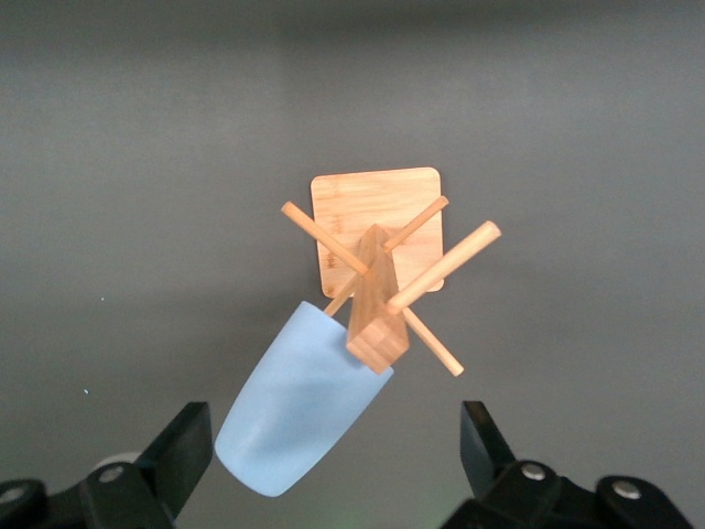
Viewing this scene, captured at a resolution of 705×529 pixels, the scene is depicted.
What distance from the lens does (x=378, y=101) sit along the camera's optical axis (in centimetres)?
52.5

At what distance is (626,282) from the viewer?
0.569 m

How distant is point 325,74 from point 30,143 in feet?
1.299

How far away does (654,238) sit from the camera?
553mm

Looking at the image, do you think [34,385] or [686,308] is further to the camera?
[34,385]

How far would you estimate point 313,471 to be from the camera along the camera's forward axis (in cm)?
65.3

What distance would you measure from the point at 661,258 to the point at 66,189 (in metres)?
0.796

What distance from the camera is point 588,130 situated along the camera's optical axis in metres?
0.525

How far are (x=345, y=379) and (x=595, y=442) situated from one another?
559 mm

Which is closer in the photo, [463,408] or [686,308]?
[463,408]

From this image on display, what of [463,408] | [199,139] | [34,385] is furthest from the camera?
[34,385]

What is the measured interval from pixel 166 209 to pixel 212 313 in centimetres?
15.3

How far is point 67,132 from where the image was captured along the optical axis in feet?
1.790

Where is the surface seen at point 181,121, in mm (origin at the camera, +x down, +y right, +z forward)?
(-183, -222, 538)

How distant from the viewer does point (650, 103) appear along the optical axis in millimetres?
515

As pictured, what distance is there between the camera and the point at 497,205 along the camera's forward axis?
550mm

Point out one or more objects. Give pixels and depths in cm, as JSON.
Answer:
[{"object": "cup", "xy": [299, 414], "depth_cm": 24.6}]

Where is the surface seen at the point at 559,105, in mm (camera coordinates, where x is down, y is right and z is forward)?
(-197, 249, 519)
